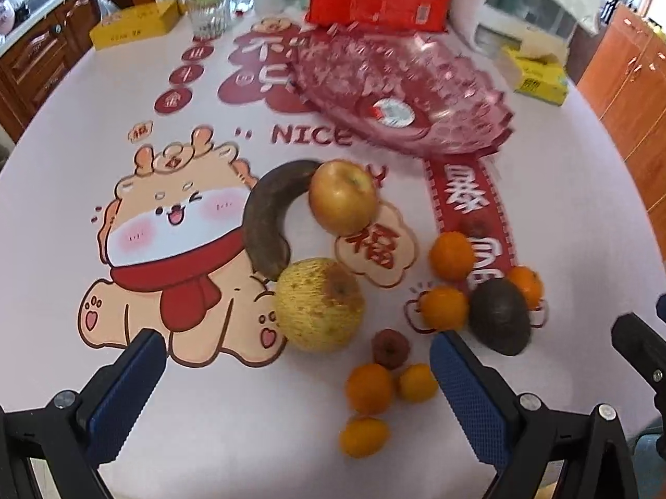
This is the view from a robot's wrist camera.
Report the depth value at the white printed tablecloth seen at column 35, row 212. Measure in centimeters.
31.3
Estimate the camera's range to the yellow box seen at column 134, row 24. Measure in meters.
0.471
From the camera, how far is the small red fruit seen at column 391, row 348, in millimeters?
226
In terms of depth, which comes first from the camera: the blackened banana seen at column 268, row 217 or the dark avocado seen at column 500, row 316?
dark avocado
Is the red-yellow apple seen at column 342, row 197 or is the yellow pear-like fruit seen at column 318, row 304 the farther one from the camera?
red-yellow apple
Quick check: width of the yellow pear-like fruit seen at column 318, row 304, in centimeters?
6.3
